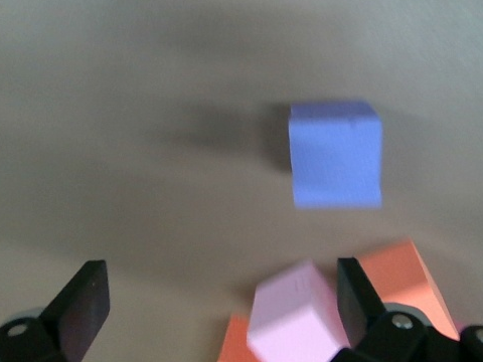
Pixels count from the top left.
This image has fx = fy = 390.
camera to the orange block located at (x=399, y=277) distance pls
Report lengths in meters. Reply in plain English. The orange block located at (x=399, y=277) sits 0.29 m from the camera.
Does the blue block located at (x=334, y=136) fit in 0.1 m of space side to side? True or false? true
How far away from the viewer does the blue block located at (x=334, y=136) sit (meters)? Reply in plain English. In this image, the depth of the blue block located at (x=334, y=136) is roughly 0.25 m.
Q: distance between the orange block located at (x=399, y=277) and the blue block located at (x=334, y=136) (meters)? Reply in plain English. The distance from the orange block located at (x=399, y=277) to the blue block located at (x=334, y=136) is 0.13 m.
